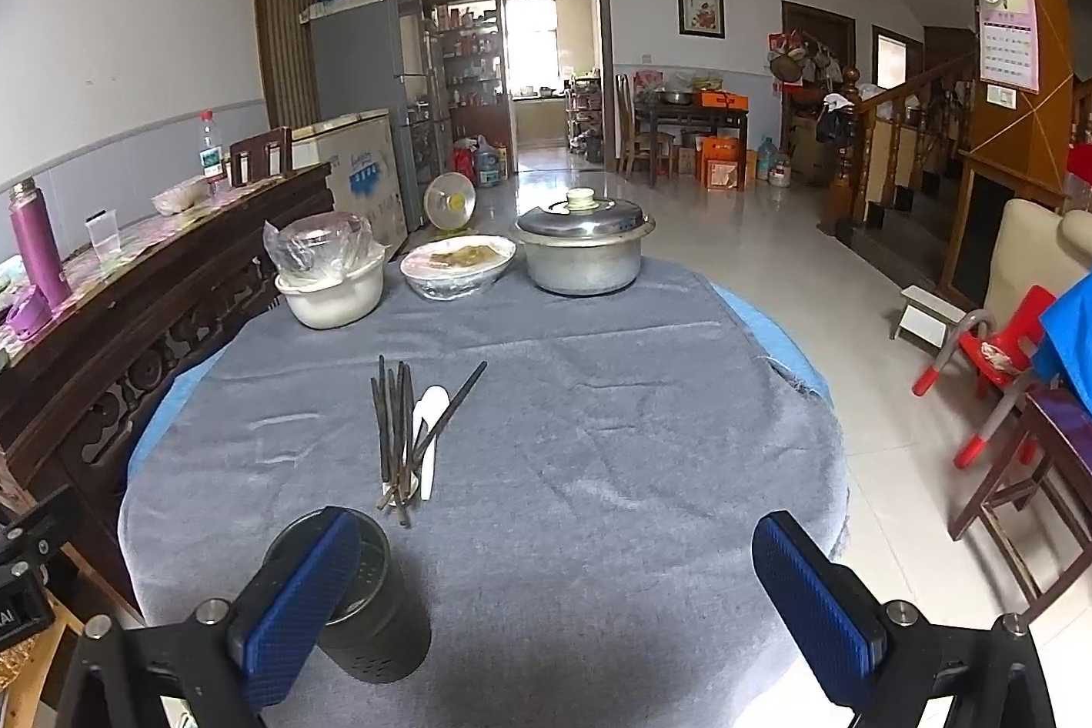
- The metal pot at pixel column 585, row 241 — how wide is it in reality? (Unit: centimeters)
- I'd put it at 19.3cm.
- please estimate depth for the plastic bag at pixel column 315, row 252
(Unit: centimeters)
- Close to 59.8cm.
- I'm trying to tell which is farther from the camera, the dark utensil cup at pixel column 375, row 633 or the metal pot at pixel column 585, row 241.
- It's the metal pot.
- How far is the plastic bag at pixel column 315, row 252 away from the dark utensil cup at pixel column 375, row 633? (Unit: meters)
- Straight line: 0.550m.
